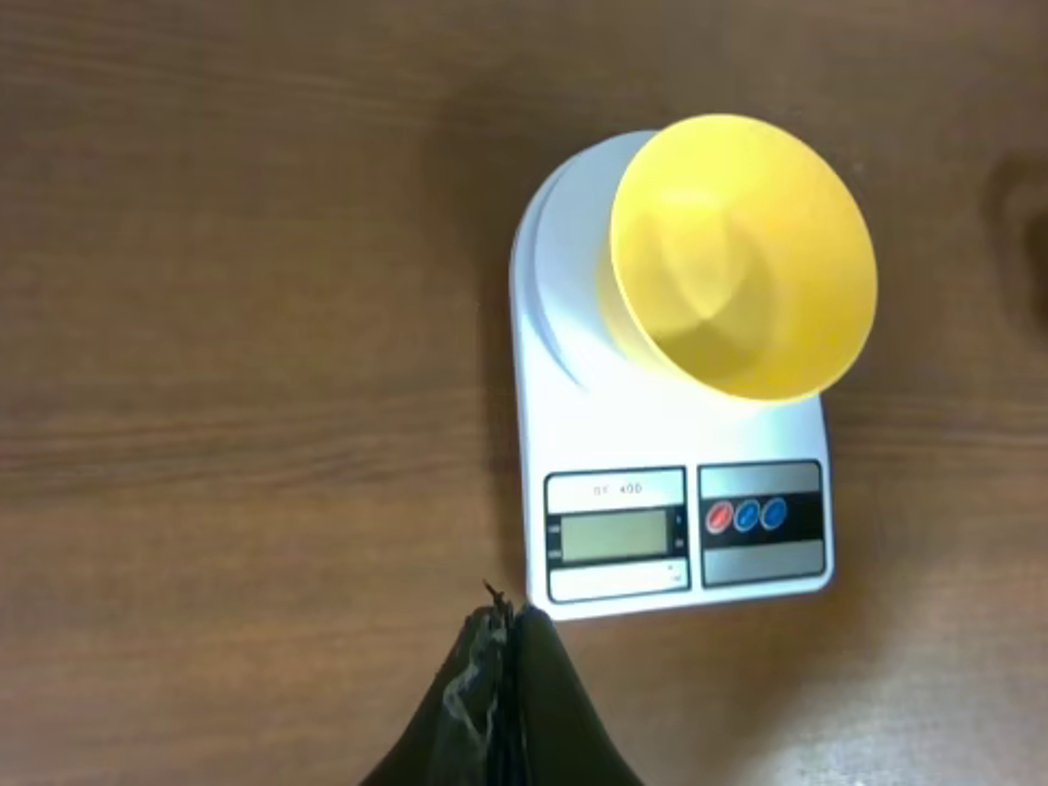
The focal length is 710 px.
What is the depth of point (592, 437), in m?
0.309
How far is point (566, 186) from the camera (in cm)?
31.6
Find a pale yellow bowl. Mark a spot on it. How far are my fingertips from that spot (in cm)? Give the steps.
Where the fingertips would meet: at (516, 645), depth ≈ 9.5 cm
Pale yellow bowl: at (736, 276), depth ≈ 32.5 cm
Ahead = object depth - fingertip depth = 32.5 - 9.5 = 23.0 cm
Right of the fingertips ≈ 9.9 cm
Down from the fingertips ≈ -8.8 cm
Total distance = √(ahead² + right² + down²) = √(23.0² + 9.9² + (-8.8)²) = 26.5 cm
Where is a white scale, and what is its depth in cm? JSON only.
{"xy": [675, 472], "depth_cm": 31.9}
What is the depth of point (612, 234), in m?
0.263
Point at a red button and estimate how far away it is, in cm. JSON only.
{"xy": [723, 511], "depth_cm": 32.4}
